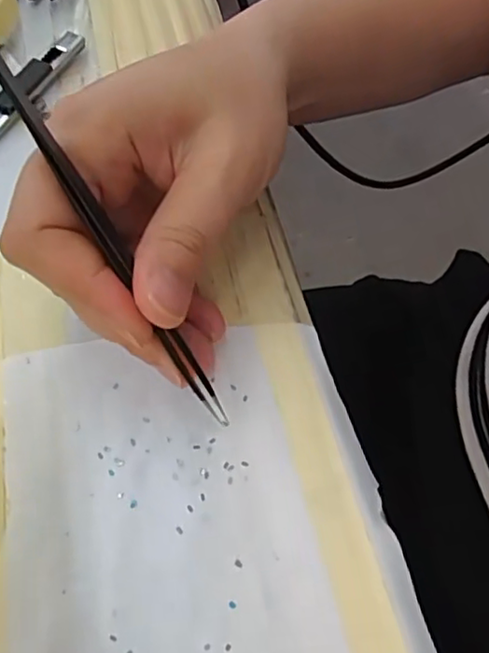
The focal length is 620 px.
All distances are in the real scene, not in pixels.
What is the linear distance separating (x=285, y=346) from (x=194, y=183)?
6.7 centimetres

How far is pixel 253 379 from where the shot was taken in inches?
8.21

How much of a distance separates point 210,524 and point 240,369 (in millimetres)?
51

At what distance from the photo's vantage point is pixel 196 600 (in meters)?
0.17

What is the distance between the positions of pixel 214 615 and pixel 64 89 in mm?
227

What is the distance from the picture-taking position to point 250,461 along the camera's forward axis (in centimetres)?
19.4

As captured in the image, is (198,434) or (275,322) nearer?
(198,434)

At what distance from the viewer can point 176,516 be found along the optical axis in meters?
0.18

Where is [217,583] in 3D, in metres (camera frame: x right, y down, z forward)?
(-0.008, 0.071, 0.177)

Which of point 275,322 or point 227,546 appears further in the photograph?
point 275,322

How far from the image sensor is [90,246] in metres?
0.17

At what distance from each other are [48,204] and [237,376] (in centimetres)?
8.4

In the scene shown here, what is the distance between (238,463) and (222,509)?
0.01 metres

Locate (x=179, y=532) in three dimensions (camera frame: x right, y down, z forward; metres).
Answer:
(-0.019, 0.059, 0.183)

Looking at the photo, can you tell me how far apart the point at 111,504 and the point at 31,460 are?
29 millimetres

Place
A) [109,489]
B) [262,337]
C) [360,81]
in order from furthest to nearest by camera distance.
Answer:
[360,81] → [262,337] → [109,489]

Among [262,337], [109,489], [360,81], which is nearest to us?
[109,489]

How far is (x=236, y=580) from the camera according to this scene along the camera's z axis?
6.99 inches

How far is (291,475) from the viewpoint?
0.19 m

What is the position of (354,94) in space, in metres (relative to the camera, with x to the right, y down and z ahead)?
(0.051, -0.107, 0.283)

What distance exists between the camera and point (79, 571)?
17.6 cm

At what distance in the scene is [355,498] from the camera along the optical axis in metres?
0.19

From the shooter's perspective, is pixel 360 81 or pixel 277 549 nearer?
pixel 277 549
